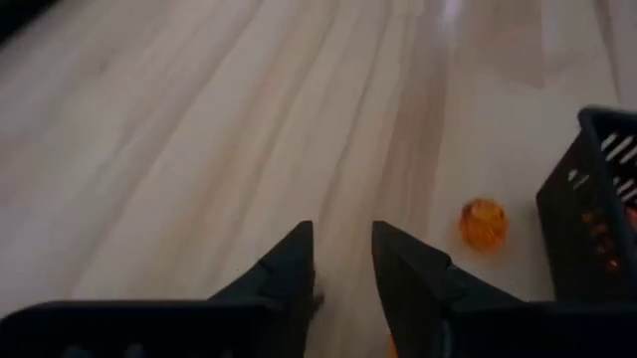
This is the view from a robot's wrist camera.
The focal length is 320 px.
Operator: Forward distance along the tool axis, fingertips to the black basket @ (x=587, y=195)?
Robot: ~2.0 centimeters
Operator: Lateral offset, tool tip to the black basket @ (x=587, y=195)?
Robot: 9.4 centimeters right
